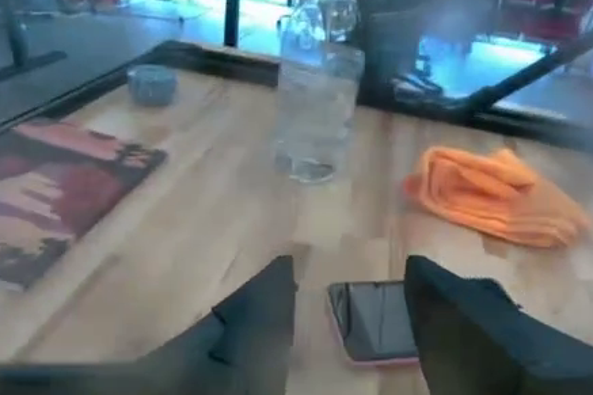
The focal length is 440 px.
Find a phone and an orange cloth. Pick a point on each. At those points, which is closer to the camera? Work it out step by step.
Phone: at (367, 303), depth: about 33.2 cm
Orange cloth: at (487, 193), depth: about 46.8 cm
Comparison: 33.2 < 46.8
Closer: phone
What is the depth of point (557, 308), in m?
0.355
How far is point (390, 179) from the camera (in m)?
0.516
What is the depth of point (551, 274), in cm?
39.3
